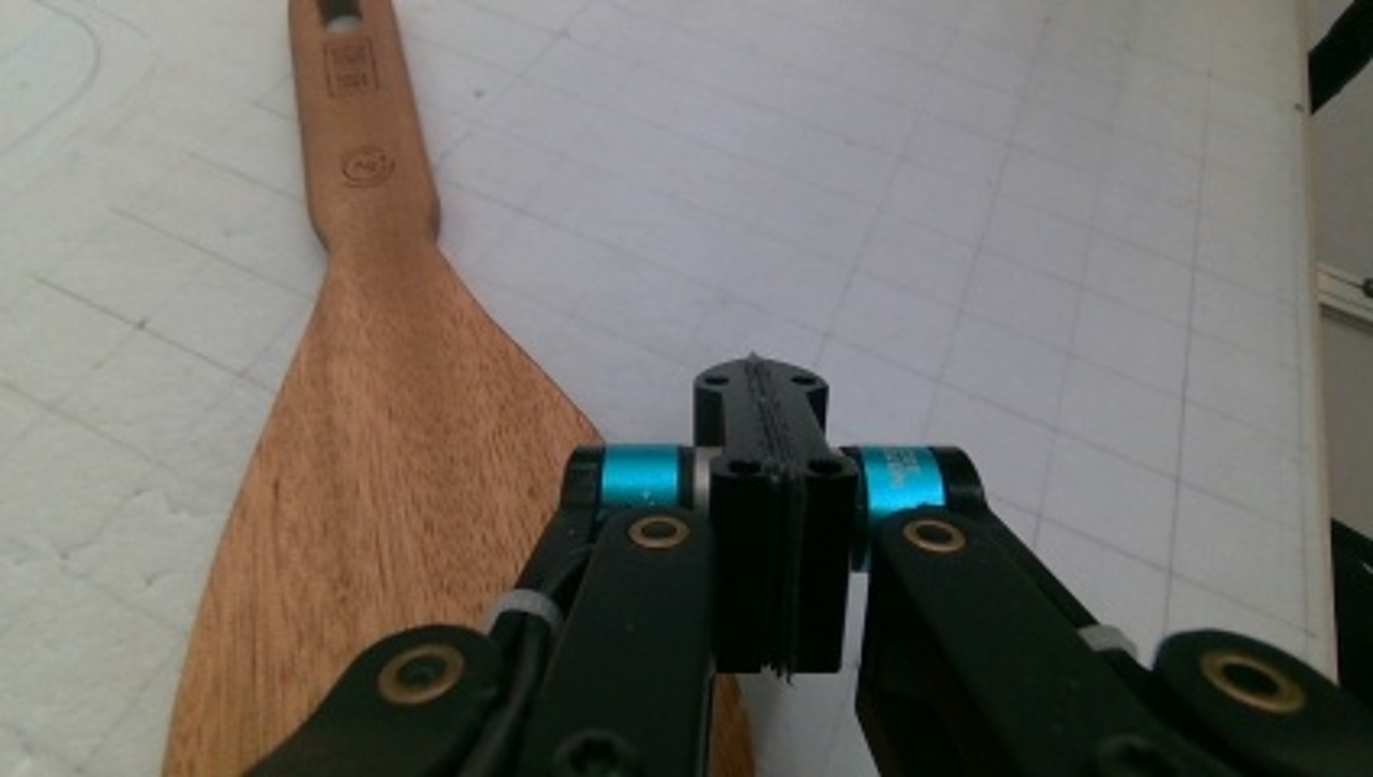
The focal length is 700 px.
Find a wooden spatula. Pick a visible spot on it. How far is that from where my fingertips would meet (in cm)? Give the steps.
Where the fingertips would meet: at (751, 427), depth ≈ 11.2 cm
Wooden spatula: at (396, 496), depth ≈ 11.1 cm
Forward = object depth - fingertip depth = 11.1 - 11.2 = -0.1 cm
Right of the fingertips ≈ -5.6 cm
Down from the fingertips ≈ 1.1 cm
Total distance = √(forward² + right² + down²) = √((-0.1)² + (-5.6)² + 1.1²) = 5.7 cm
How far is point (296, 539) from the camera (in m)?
0.107
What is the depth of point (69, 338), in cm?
12.7
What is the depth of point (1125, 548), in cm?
12.5
